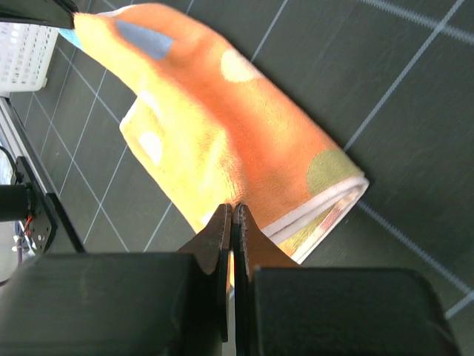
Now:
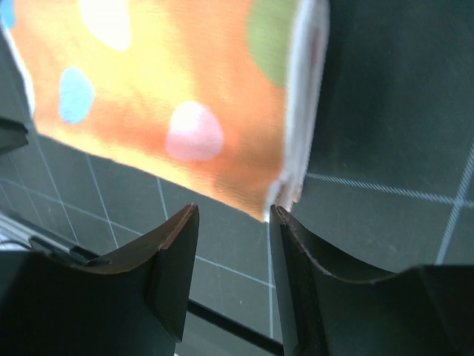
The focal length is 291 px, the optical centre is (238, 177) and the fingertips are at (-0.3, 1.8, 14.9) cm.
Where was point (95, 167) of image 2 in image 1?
[122, 162]
